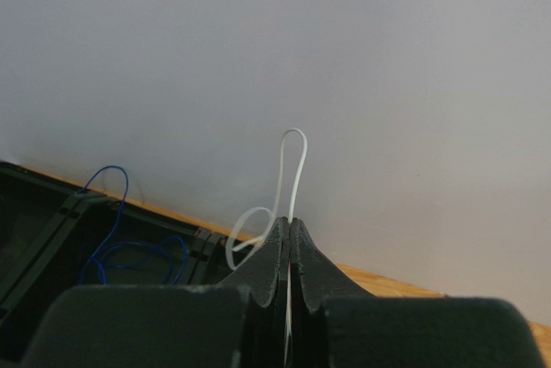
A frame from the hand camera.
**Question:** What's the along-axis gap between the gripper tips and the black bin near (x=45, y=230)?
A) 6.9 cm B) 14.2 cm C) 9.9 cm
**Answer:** A

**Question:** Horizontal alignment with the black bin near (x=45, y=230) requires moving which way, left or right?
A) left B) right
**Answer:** A

